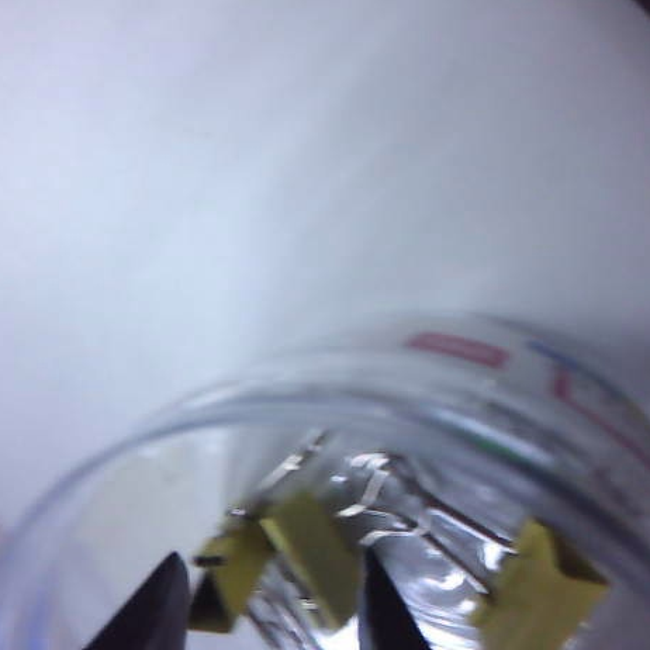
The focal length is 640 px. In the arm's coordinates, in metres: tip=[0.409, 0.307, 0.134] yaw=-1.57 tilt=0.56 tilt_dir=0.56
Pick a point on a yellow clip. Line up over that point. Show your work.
Yellow clip: pixel (549, 590)
Where the gripper would land: (357, 475)
Offset right in the image: about 0.038 m
Offset up in the image: about -0.011 m
Image right, in the arm's axes = (cos(yaw), sin(yaw)) = (cos(-1.57), sin(-1.57)) = (0.001, -1.000)
Image up, in the arm's axes = (-sin(yaw), cos(yaw)) = (1.000, 0.001)
Move = offset right * image right + offset up * image up = 0.038 * (0.001, -1.000) + (-0.011) * (1.000, 0.001) = (-0.011, -0.038) m
Target = tip + move = (0.409, 0.307) + (-0.011, -0.038) = (0.398, 0.269) m
Length of the move = sqrt((-0.011)^2 + (-0.038)^2) = 0.040 m
Lined up before moving (within 0.02 m)? 0.040 >= 0.02, so no
